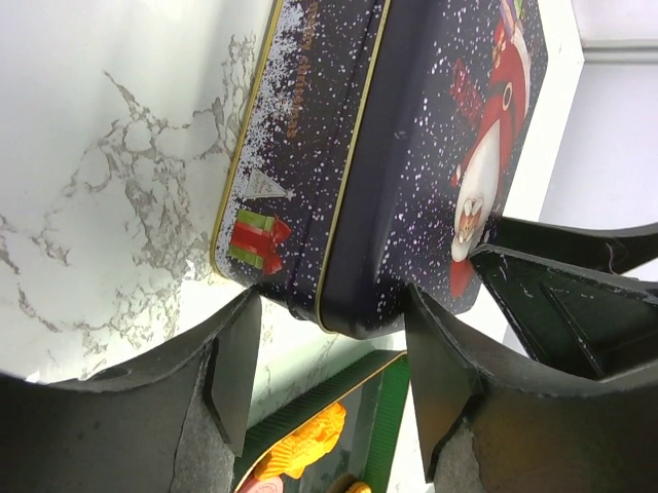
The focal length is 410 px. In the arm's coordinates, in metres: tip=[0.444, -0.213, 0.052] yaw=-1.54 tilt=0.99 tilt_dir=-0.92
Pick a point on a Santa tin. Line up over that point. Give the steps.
Santa tin: pixel (392, 110)
Spot straight below the gripper: (330, 298)
Offset right in the picture ≈ 0.012 m
Offset up in the picture ≈ 0.067 m
Picture right, in the arm's axes = (cos(yaw), sin(yaw)) = (cos(-1.54), sin(-1.54)) = (0.031, -1.000)
Picture up, in the arm's axes = (-sin(yaw), cos(yaw)) = (1.000, 0.031)
Move = offset right × picture right + offset up × picture up = 0.012 × (0.031, -1.000) + 0.067 × (1.000, 0.031) = (0.067, -0.010) m
New position = tip + move = (0.444, -0.213) + (0.067, -0.010) = (0.511, -0.223) m
Distance to move = √(0.067² + (-0.010)²) = 0.068 m
Already lined up (within 0.02 m)? 0.068 ≥ 0.02, so no
